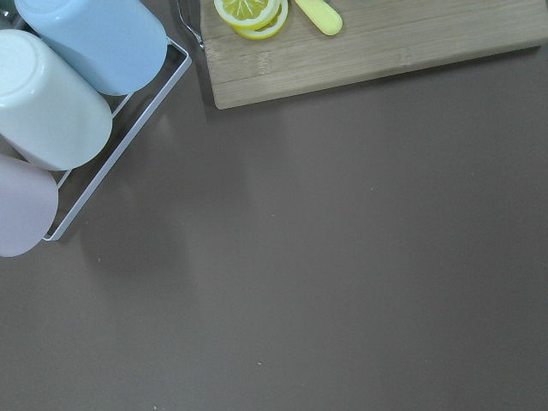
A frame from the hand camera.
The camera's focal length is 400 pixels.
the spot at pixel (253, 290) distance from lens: 39 centimeters
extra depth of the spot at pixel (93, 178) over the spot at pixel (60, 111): 12 centimeters
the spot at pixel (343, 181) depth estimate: 39 centimeters
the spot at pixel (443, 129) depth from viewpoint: 39 centimeters
